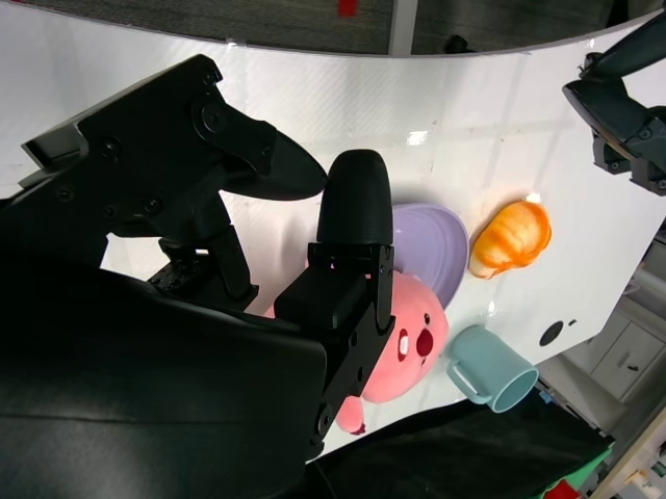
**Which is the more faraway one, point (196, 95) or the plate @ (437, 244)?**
The plate @ (437, 244) is more distant.

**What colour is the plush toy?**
The plush toy is pink.

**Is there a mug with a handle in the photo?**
Yes, there is a mug with a handle near the edge of the table.

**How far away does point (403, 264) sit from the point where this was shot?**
About 16.4 inches from the camera.

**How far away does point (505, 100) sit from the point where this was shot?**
Close to 15.3 inches.

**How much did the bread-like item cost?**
The photo can't show its price.

